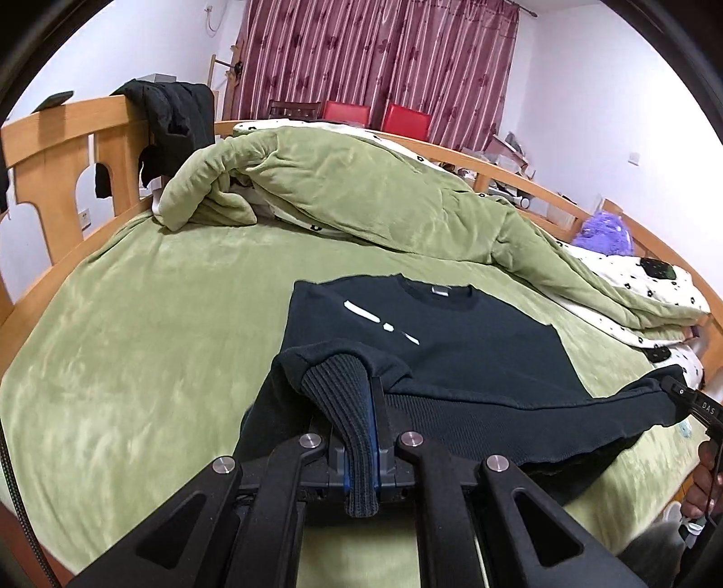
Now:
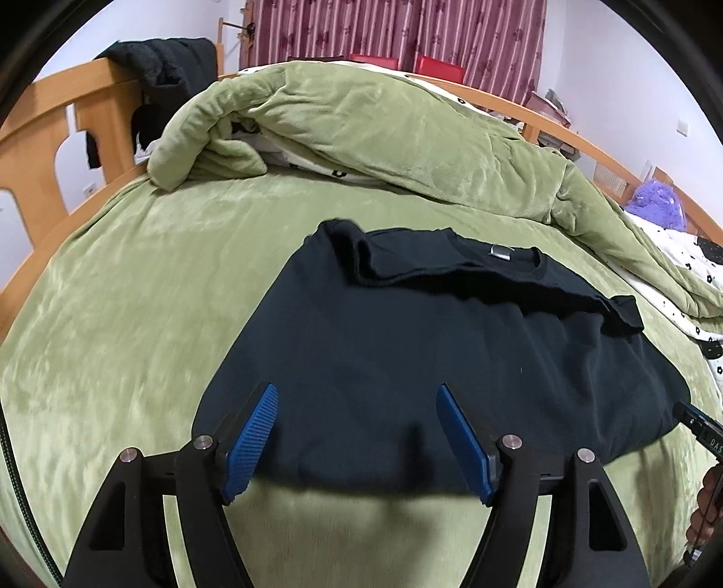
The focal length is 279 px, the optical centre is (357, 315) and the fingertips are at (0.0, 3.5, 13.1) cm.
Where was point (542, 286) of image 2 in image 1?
[471, 316]
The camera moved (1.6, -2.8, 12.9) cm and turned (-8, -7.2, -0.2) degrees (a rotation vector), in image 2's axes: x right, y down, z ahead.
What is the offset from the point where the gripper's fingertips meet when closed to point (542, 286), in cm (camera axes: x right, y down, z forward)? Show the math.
In image 1: (471, 316)
Lens distortion: too large to triangulate
Depth ≈ 24.7 cm
Right of the camera ≈ 19.6 cm
Down from the camera ≈ -3.0 cm
From the fingertips = (right, down, depth) - fingertips = (19.6, -3.0, 24.7) - (0.0, 3.5, 13.1) = (19.6, -6.5, 11.6) cm
Would closing now pinch that exact spot? no
